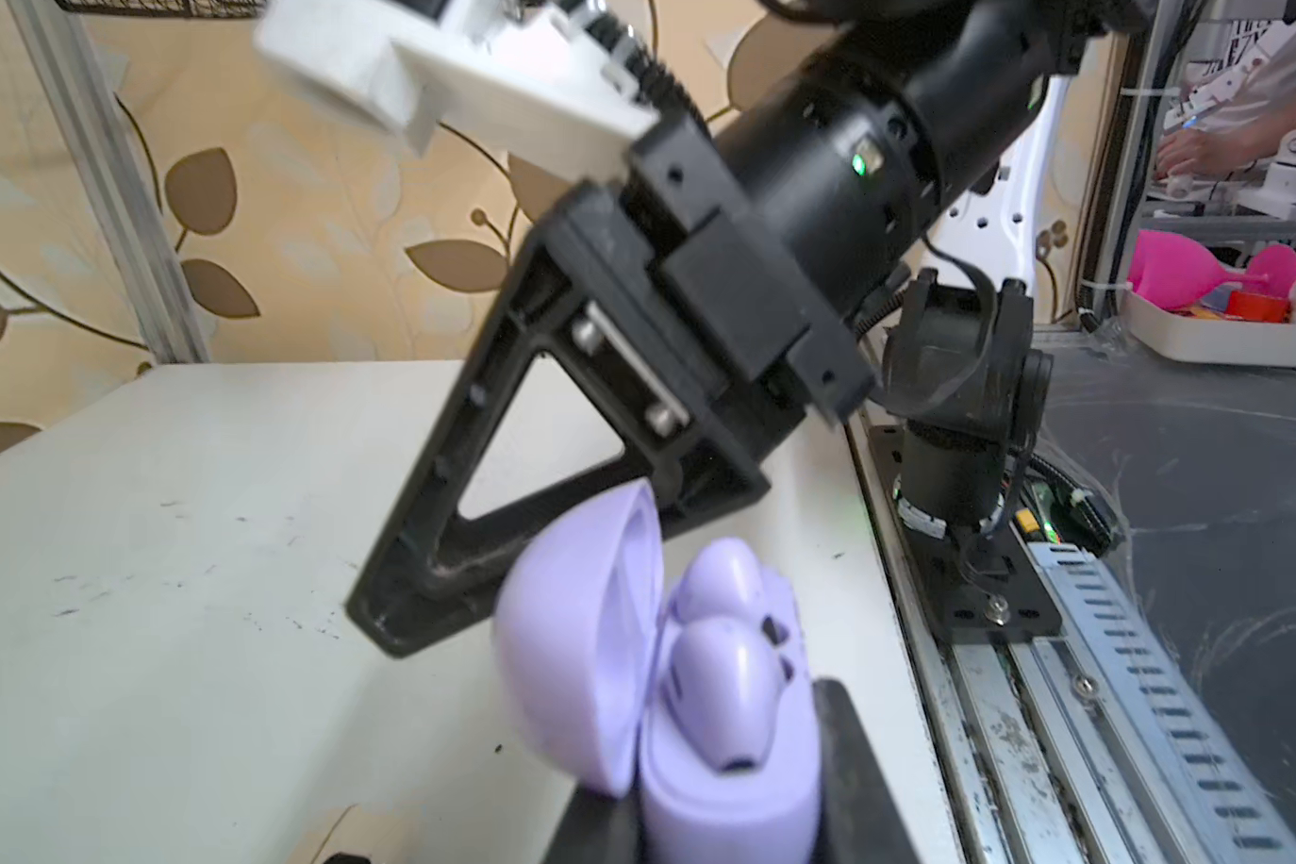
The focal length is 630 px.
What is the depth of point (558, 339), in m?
0.13
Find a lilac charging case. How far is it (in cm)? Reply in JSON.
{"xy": [586, 625], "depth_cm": 7.4}
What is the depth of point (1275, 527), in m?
0.40
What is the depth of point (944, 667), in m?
0.33
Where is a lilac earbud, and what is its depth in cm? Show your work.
Location: (724, 680)
Endpoints: (663, 680), (778, 706)
Span in the image = √((778 - 663)² + (706 - 680)²) = 118 px
Physical span ≈ 1.5 cm
Depth = focal length · physical span / span in the image = 630 · 1.5 / 118 = 8.0 cm
